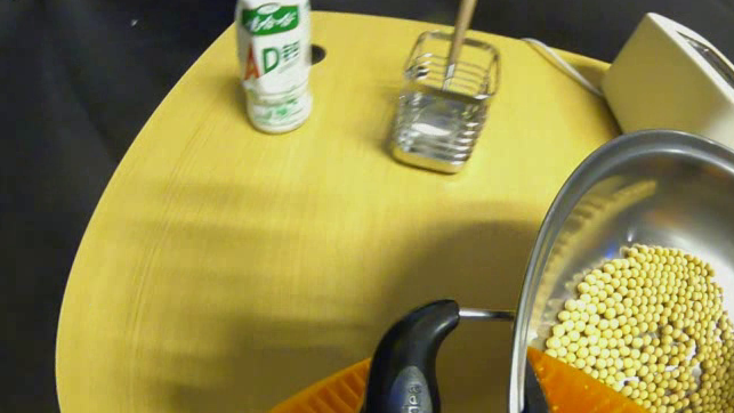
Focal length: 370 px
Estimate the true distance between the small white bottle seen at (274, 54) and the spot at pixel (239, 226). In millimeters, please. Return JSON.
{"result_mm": 157}
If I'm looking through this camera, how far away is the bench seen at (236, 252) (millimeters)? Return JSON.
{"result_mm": 270}
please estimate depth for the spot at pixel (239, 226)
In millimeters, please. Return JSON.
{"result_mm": 282}
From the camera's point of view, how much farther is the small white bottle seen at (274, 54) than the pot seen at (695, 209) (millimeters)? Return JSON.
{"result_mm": 102}
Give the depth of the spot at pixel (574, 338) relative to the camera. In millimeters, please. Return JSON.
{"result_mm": 151}
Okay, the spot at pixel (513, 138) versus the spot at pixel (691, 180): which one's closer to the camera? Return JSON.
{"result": "spot at pixel (691, 180)"}
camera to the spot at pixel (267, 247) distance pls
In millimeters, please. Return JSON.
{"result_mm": 275}
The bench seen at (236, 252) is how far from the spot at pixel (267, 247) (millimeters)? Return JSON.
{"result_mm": 25}
